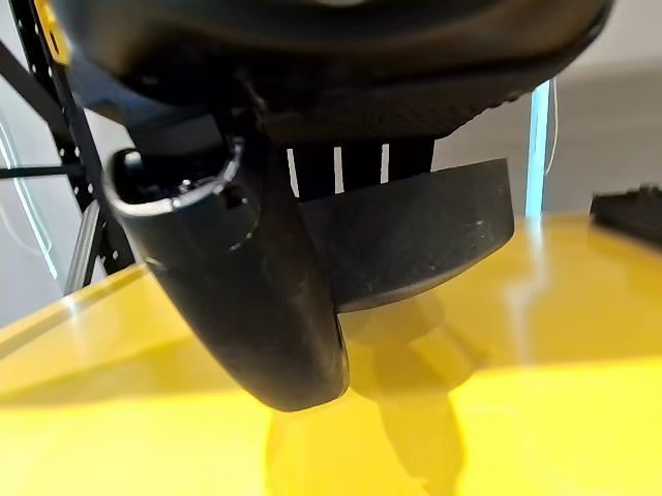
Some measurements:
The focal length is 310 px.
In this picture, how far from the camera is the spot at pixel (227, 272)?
~6.3 centimetres

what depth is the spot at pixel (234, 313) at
~6.9 centimetres

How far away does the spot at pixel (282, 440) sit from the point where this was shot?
~13.3 centimetres

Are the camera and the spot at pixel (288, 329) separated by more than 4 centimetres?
Yes

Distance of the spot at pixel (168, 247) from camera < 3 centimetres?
No

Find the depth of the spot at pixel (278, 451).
~13.0 centimetres

